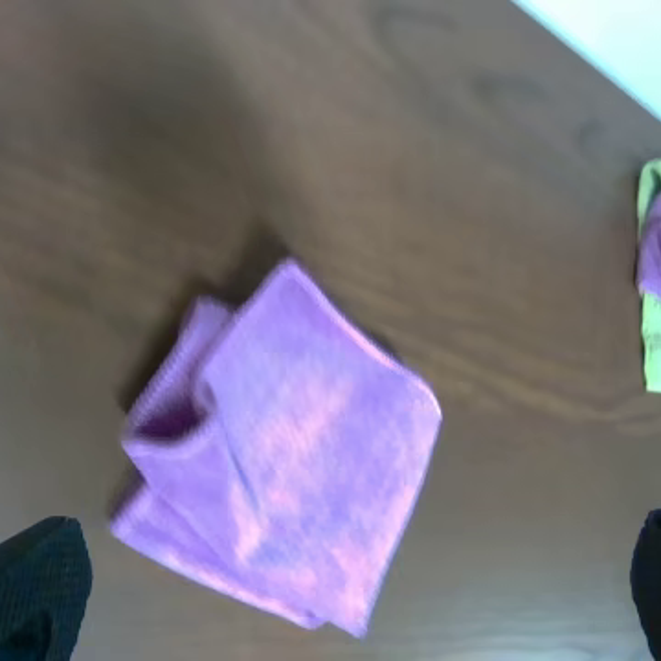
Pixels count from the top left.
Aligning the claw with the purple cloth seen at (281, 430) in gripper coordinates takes 0.032 meters to the left and 0.097 meters down.
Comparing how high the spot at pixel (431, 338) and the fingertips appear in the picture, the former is higher.
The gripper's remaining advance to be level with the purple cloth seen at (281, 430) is 0.166 meters.
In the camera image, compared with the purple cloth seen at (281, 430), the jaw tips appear lower.
